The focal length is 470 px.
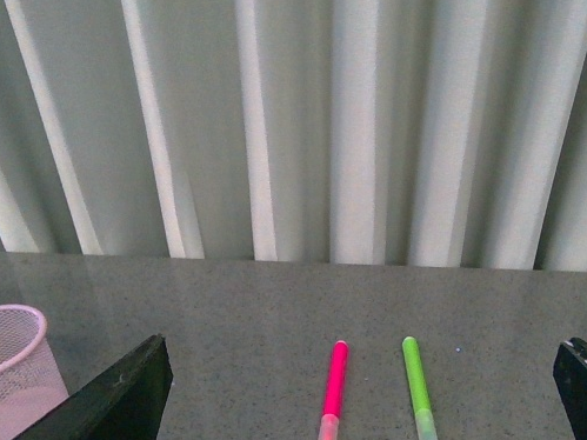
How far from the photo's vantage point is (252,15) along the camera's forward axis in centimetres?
50.3

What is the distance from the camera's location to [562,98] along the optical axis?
19.84 inches

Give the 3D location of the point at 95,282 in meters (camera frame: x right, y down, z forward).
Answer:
(-0.260, 0.084, 0.627)

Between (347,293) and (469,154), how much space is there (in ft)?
0.746

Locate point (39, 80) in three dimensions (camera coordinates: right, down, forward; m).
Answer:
(-0.289, -0.158, 0.555)

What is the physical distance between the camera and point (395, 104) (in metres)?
0.568

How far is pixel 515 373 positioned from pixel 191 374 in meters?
0.323

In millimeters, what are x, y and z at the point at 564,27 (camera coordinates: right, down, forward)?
(280, -199, 478)

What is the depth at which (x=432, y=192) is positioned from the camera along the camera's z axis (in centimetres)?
59.8

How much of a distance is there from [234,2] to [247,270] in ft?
1.078

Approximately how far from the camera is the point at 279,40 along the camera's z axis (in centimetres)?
53.3

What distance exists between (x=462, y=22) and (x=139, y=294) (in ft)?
1.613

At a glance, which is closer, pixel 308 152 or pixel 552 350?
pixel 552 350

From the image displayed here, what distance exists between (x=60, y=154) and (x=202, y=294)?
25.1 centimetres

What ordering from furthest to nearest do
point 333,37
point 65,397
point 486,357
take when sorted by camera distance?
point 333,37
point 486,357
point 65,397

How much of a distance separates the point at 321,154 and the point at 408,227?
16.2 cm

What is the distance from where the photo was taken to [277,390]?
44.0cm

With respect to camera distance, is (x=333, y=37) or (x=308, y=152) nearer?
(x=333, y=37)

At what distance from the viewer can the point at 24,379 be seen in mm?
352

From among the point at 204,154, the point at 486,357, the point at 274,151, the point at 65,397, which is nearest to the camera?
the point at 65,397

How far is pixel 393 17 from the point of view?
1.672ft

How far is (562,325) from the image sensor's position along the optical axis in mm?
515

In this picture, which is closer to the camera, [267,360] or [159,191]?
[267,360]
